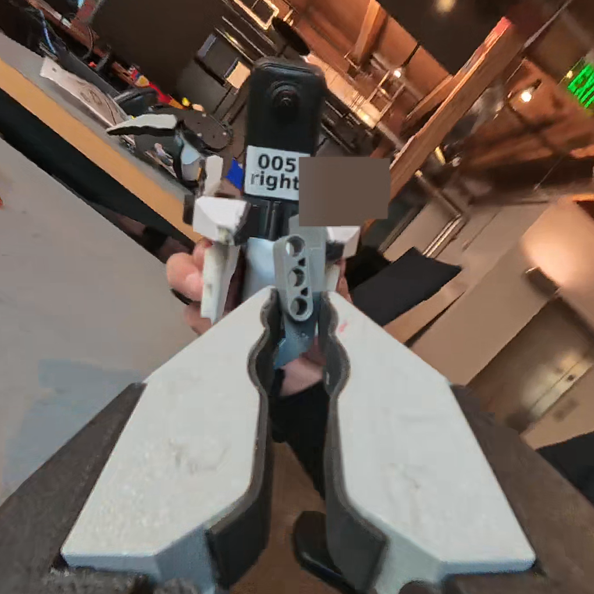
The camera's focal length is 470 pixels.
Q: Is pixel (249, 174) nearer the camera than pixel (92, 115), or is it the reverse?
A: Pixel (249, 174).
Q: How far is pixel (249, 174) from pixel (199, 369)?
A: 22.9 cm.
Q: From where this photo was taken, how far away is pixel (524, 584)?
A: 5.7 cm.
